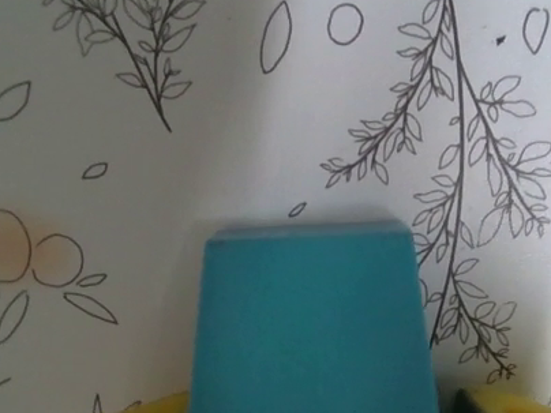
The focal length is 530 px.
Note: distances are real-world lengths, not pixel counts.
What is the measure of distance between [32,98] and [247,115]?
0.117 ft

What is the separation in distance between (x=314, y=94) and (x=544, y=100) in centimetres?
3.7

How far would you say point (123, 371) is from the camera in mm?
96

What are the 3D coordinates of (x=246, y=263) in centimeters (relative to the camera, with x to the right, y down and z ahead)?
(-0.4, 0.8, 7.9)

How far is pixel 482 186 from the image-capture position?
0.280 feet

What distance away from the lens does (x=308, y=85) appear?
0.283 feet

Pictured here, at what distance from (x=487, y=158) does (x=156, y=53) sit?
5.7 cm

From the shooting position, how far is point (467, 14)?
3.24 inches

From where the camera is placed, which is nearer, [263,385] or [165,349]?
[263,385]

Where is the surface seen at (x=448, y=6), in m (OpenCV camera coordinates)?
(0.027, -0.032, 0.082)

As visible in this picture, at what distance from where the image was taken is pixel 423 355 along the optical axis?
0.235 feet

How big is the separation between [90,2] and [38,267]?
0.045 metres

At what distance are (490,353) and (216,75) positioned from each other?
0.066 meters

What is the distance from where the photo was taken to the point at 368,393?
70mm

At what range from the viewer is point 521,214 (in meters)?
0.085

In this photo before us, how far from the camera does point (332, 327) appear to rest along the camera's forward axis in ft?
0.242

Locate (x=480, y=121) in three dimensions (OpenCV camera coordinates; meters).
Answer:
(0.033, -0.014, 0.084)

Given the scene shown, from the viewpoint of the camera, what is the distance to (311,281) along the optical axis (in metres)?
0.077

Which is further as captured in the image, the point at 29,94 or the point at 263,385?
the point at 29,94
